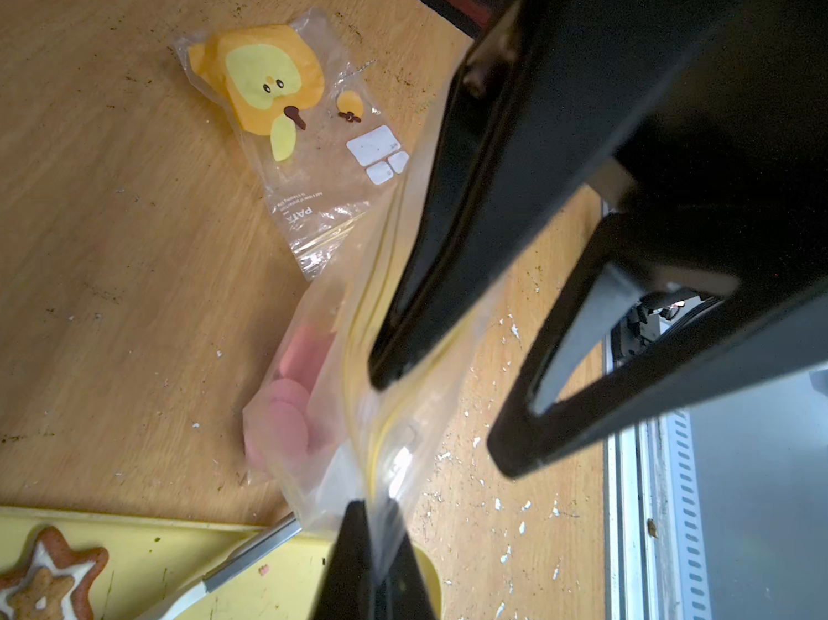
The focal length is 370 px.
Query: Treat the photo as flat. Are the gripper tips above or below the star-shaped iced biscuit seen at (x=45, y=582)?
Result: above
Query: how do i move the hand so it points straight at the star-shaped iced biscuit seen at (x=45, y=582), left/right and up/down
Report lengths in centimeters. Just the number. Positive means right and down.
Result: -16.3, +11.1
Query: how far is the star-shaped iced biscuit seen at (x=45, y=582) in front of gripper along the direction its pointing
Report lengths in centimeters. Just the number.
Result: 4.6
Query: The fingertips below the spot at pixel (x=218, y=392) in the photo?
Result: yes
